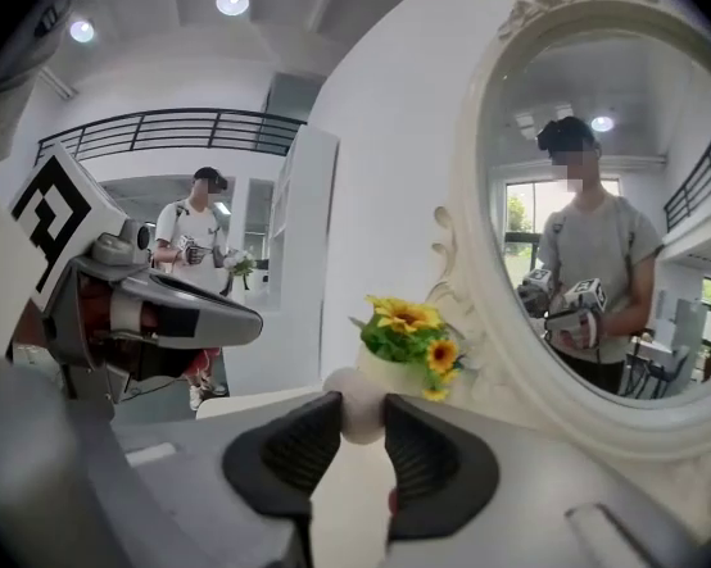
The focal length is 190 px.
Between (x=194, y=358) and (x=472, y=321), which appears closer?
(x=194, y=358)

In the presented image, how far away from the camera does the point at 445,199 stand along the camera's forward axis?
0.962 ft

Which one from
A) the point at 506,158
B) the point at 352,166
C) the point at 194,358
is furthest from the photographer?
the point at 352,166

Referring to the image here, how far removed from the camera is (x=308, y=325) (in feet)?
3.81

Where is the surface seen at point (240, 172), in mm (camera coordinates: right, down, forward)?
(-1721, -1692, 2500)

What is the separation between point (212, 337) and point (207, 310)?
0.81 inches

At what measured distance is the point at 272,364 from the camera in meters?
1.07

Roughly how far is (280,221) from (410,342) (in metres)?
1.24

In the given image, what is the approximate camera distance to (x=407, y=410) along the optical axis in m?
0.08

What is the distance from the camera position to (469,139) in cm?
24.5

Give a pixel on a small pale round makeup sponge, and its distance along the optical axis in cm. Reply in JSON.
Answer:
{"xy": [359, 404], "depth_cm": 10.1}

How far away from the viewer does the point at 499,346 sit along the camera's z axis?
20.6 cm

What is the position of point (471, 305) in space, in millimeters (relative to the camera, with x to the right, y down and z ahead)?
(170, 30, 254)

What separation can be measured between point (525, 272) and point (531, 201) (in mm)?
102

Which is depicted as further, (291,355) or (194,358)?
(291,355)

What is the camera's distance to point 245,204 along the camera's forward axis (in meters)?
2.61

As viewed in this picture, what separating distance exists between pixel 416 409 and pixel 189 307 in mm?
141

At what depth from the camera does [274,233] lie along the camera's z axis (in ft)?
5.00
